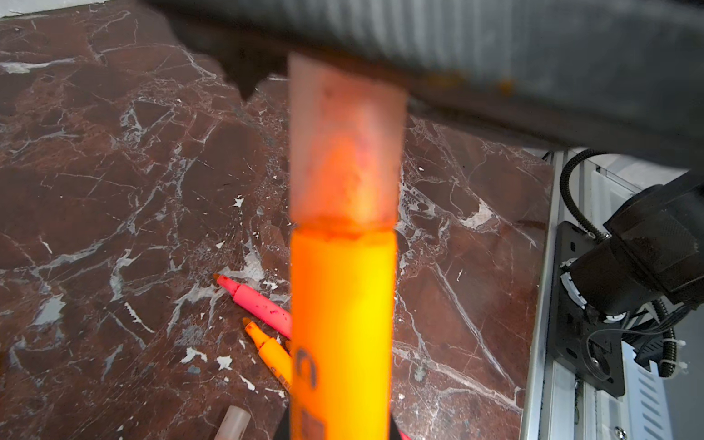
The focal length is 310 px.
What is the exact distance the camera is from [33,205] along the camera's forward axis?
24.4 centimetres

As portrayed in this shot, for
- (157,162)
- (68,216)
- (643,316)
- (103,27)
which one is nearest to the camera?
(68,216)

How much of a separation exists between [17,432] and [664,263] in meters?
0.465

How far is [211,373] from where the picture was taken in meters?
0.214

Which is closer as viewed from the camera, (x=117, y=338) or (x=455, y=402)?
(x=117, y=338)

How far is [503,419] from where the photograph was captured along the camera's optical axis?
25.7 centimetres

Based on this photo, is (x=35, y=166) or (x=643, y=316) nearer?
(x=35, y=166)

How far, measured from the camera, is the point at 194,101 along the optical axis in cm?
37.2

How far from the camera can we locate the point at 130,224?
0.259 metres

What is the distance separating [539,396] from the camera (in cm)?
27.8

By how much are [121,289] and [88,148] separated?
15.5cm

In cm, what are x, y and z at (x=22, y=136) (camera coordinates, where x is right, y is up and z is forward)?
(-31.3, 7.4, 27.7)

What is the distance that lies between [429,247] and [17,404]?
13.33 inches

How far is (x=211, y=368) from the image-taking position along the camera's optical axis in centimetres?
21.6

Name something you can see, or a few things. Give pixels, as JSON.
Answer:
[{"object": "translucent pinkish pen cap", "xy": [345, 148]}, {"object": "orange pen", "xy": [341, 323]}]

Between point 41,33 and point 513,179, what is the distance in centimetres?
65.8

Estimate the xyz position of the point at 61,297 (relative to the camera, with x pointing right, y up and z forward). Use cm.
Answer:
(-21.0, -5.2, 21.3)

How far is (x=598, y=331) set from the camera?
0.315 m
